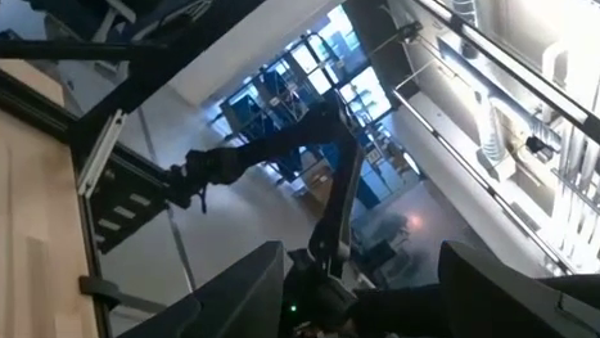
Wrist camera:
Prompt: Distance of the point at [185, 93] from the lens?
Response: Maybe 4844 mm.

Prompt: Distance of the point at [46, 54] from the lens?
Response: Maybe 617 mm.

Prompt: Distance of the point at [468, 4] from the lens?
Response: Maybe 3309 mm.

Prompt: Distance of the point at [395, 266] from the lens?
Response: Maybe 4769 mm.

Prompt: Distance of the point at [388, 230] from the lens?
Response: Maybe 4922 mm.

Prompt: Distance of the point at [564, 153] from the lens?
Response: Maybe 3166 mm.

